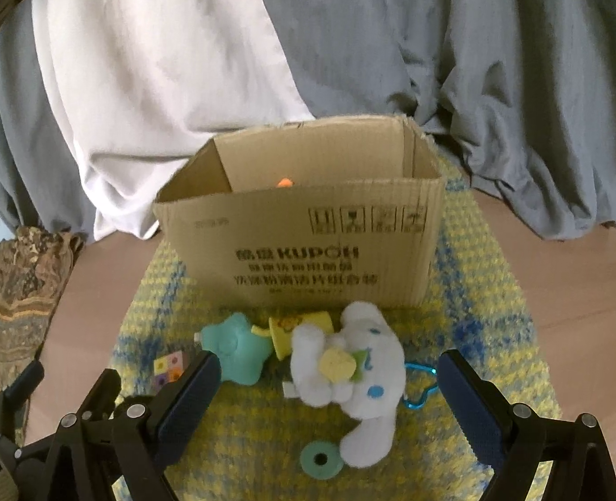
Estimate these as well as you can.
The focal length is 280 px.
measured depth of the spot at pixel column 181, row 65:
321 millimetres
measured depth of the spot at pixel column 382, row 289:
243 millimetres
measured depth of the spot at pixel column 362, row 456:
158 millimetres
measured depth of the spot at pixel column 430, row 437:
171 millimetres
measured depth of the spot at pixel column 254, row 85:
388 millimetres
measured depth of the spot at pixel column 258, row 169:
332 millimetres
